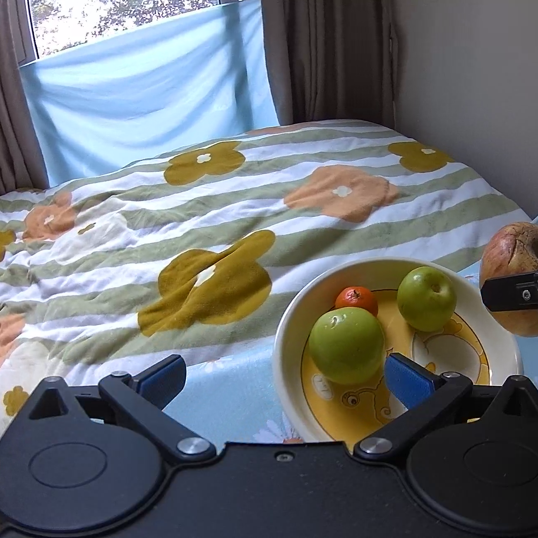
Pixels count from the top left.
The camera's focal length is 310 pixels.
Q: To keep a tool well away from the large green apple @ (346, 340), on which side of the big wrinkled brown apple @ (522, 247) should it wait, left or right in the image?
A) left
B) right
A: B) right
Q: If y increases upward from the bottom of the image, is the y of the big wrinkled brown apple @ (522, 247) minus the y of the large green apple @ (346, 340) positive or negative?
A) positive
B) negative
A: A) positive
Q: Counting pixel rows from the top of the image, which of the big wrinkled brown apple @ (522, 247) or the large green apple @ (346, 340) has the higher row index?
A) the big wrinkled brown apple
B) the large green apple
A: B) the large green apple
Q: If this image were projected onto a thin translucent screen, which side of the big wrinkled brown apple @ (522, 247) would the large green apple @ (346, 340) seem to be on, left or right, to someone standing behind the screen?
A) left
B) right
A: B) right
